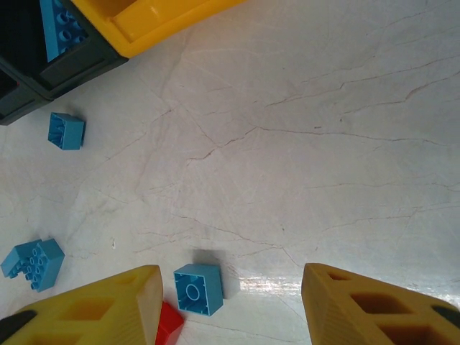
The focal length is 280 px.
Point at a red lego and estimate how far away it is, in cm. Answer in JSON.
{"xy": [169, 324], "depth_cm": 24.1}
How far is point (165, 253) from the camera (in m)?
0.259
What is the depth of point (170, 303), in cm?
26.1
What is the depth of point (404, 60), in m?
0.150
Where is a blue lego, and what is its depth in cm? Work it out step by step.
Pixel: (198, 290)
Endpoints: (198, 264), (198, 313)
Apparent size = 313 - 264 = 49 px
Actual size ≈ 3.6 cm
Depth = focal length * actual size / apparent size = 280 * 3.6 / 49 = 20.6 cm
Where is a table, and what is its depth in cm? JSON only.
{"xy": [323, 144], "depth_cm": 17.6}
